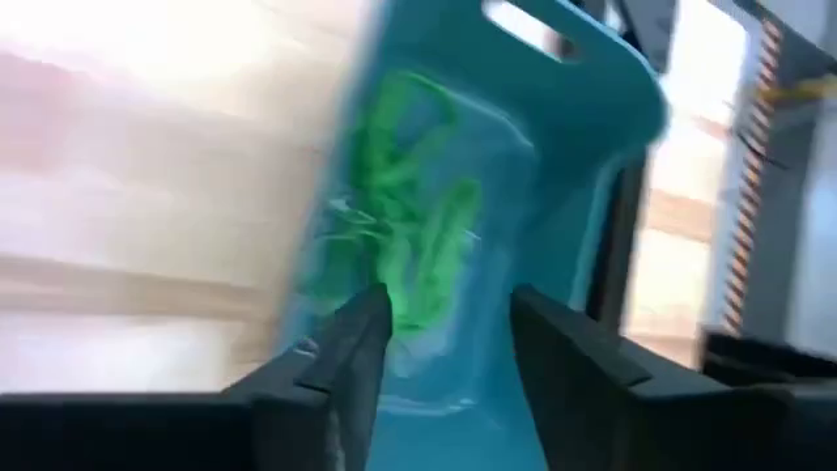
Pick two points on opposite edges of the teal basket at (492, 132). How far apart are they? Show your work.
Physical size ≈ 14.2 cm
Opposite edges: (324, 185), (588, 277)
Apparent size = √((588 − 324)² + (277 − 185)²) = 280 px
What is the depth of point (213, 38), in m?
0.19
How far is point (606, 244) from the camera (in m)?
0.26
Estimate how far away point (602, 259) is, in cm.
26.0
